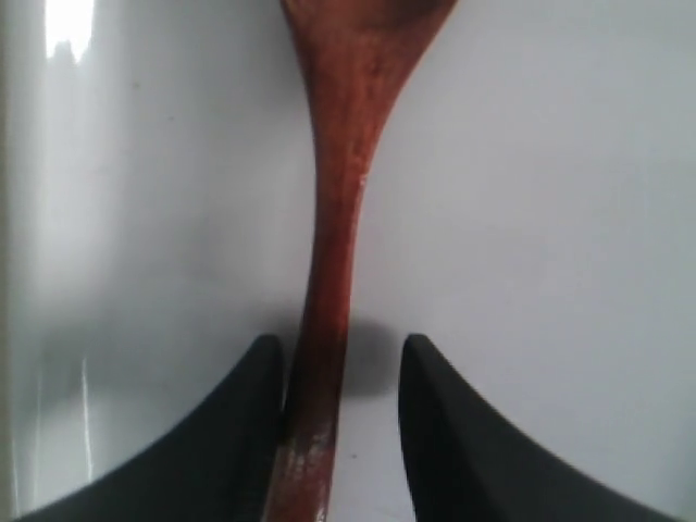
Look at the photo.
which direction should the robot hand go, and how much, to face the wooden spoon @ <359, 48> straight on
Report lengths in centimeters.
right by 0.3cm / up by 7.0cm
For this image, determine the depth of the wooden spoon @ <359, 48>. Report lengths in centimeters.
9.4cm
